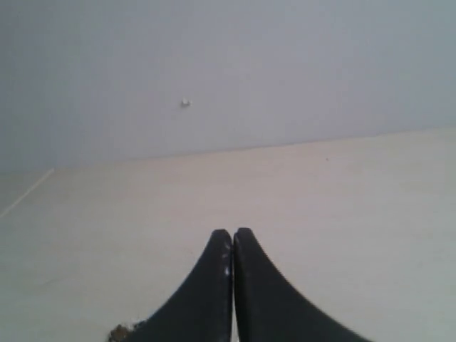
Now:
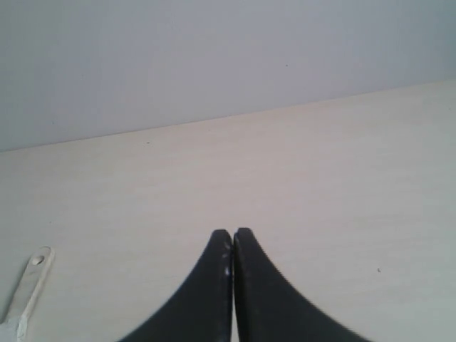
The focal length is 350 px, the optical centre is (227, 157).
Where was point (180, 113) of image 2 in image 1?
[365, 127]
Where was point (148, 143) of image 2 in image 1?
[330, 161]
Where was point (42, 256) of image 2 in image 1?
hidden
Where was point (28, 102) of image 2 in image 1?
[217, 115]
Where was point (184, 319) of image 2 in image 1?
on the gripper
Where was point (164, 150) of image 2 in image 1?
[348, 173]
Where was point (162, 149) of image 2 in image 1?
[347, 172]
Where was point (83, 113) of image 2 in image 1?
[264, 125]
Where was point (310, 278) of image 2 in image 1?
out of view
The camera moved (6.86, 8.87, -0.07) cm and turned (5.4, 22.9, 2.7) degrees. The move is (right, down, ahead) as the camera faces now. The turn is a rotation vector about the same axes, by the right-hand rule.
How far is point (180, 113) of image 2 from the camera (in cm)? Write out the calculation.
Same point in image 1: (365, 127)
Lens distortion: small
Corrected for the turn = (365, 127) rotated by (-5.4, -22.9, -2.7) degrees = (218, 159)
Shift in y = 159 - 113 = 46 px
Pixels from centre = 159 - 157 = 2 px
Depth = (focal length × move down - pixels from centre × move ahead) / shift = (350 × 8.87 - 2 × (-0.07)) / 46 = (3104.5 - (-0.14)) / 46 = 3104.64 / 46 = 67.5 cm
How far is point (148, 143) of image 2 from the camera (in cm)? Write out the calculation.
Same point in image 1: (330, 161)
Lens distortion: small
Corrected for the turn = (330, 161) rotated by (-5.4, -22.9, -2.7) degrees = (188, 192)
Shift in y = 192 - 143 = 49 px
Pixels from centre = 192 - 157 = 35 px
Depth = (focal length × move down - pixels from centre × move ahead) / shift = (350 × 8.87 - 35 × (-0.07)) / 49 = (3104.5 - (-2.45)) / 49 = 3106.95 / 49 = 63.4 cm
